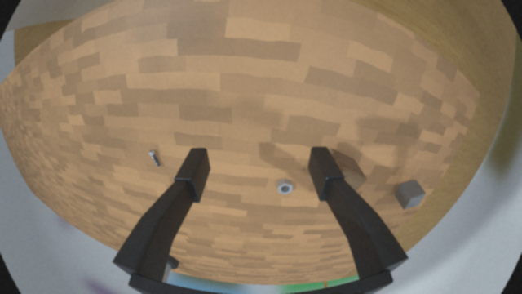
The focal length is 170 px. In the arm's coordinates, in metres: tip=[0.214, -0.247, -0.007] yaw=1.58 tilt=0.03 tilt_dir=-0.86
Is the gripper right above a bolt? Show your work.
Bolt: pixel (155, 158)
Going straight down, the gripper lands at: (260, 122)
Gap right in the picture ≈ -0.121 m
Gap up in the picture ≈ -0.039 m
Picture right, in the arm's axes = (cos(yaw), sin(yaw)) = (cos(1.58), sin(1.58)) = (-0.009, 1.000)
Picture up, in the arm's axes = (-sin(yaw), cos(yaw)) = (-1.000, -0.009)
Move = gap right × picture right + gap up × picture up = -0.121 × (-0.009, 1.000) + (-0.039) × (-1.000, -0.009) = (0.040, -0.121) m
Goal = tip + move = (0.214, -0.247) + (0.040, -0.121) = (0.254, -0.368) m
Distance to move = √(0.040² + (-0.121)²) = 0.127 m
Lined up (within 0.02 m)? 0.127 ≥ 0.02, so no
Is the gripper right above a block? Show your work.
Block: pixel (409, 194)
Going straight down, the gripper lands at: (260, 122)
Gap right in the picture ≈ 0.217 m
Gap up in the picture ≈ -0.089 m
Picture right, in the arm's axes = (cos(yaw), sin(yaw)) = (cos(1.58), sin(1.58)) = (-0.009, 1.000)
Picture up, in the arm's axes = (-sin(yaw), cos(yaw)) = (-1.000, -0.009)
Move = gap right × picture right + gap up × picture up = 0.217 × (-0.009, 1.000) + (-0.089) × (-1.000, -0.009) = (0.087, 0.218) m
Goal = tip + move = (0.214, -0.247) + (0.087, 0.218) = (0.301, -0.029) m
Distance to move = √(0.087² + 0.218²) = 0.235 m
Lined up (within 0.02 m)? 0.235 ≥ 0.02, so no
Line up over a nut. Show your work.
Nut: pixel (285, 189)
Going straight down, the gripper lands at: (260, 122)
Gap right in the picture ≈ 0.028 m
Gap up in the picture ≈ -0.081 m
Picture right, in the arm's axes = (cos(yaw), sin(yaw)) = (cos(1.58), sin(1.58)) = (-0.009, 1.000)
Picture up, in the arm's axes = (-sin(yaw), cos(yaw)) = (-1.000, -0.009)
Move = gap right × picture right + gap up × picture up = 0.028 × (-0.009, 1.000) + (-0.081) × (-1.000, -0.009) = (0.081, 0.029) m
Goal = tip + move = (0.214, -0.247) + (0.081, 0.029) = (0.295, -0.218) m
Distance to move = √(0.081² + 0.029²) = 0.086 m
Lined up already (within 0.02 m)? 0.086 ≥ 0.02, so no
